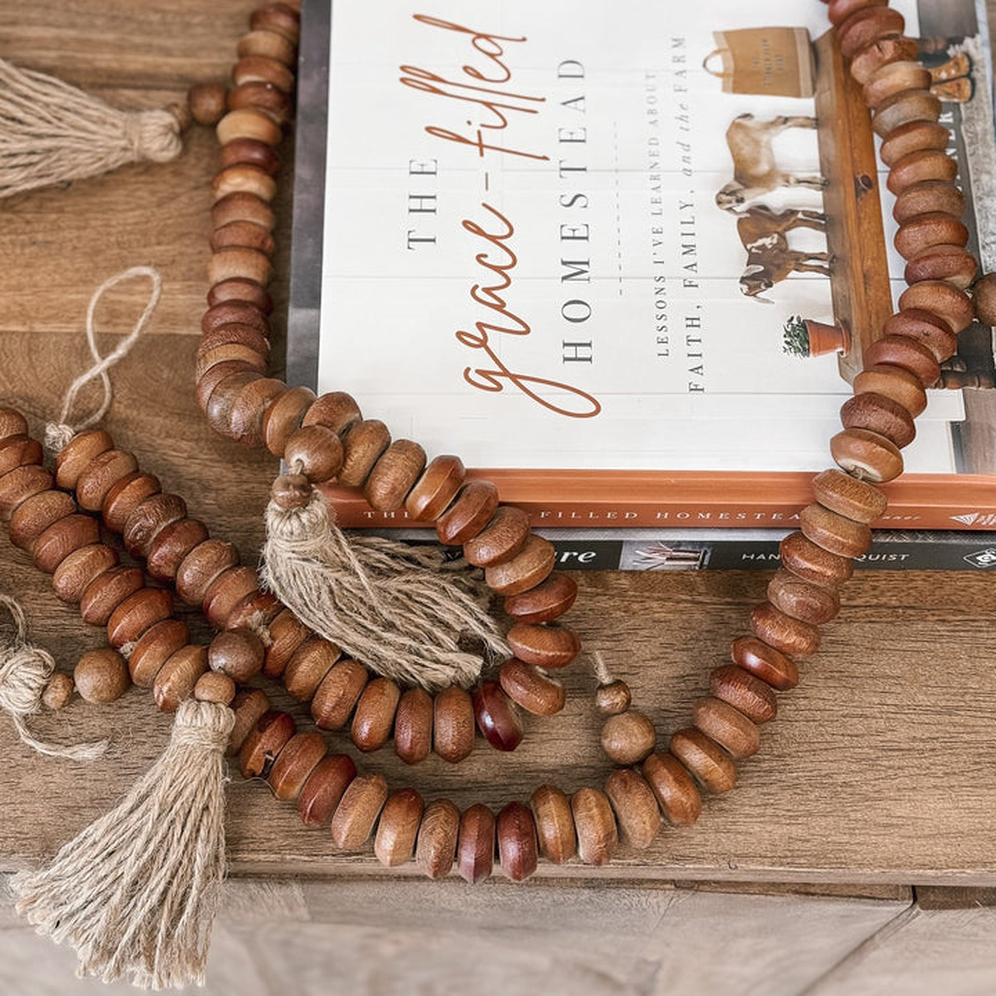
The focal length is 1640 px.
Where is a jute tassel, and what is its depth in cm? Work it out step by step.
Pixel: (144, 868)
Edges: (83, 975), (227, 707)
Apparent size = sqrt((227 - 83)^2 + (975 - 707)^2) = 304 px
Physical size ≈ 7.7 cm
Distance from the camera = focal length * physical size / apparent size = 1640 * 7.7 / 304 = 41.5 cm
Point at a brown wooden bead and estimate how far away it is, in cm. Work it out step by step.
Pixel: (634, 807)
Edges: (620, 768), (648, 847)
Apparent size = sqrt((648 - 620)^2 + (847 - 768)^2) = 84 px
Physical size ≈ 2.2 cm
Distance from the camera = focal length * physical size / apparent size = 1640 * 2.2 / 84 = 43.0 cm
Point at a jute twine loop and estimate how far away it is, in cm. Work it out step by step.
Pixel: (100, 361)
Edges: (54, 454), (147, 266)
Apparent size = sqrt((147 - 54)^2 + (454 - 266)^2) = 210 px
Physical size ≈ 6.0 cm
Distance from the camera = focal length * physical size / apparent size = 1640 * 6.0 / 210 = 46.9 cm
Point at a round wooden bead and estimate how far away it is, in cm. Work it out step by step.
Pixel: (476, 844)
Edges: (472, 884), (479, 803)
Apparent size = sqrt((479 - 472)^2 + (884 - 803)^2) = 81 px
Physical size ≈ 2.1 cm
Distance from the camera = focal length * physical size / apparent size = 1640 * 2.1 / 81 = 42.5 cm
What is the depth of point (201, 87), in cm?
50.9
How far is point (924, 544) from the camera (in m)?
0.455
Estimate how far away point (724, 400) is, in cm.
45.4
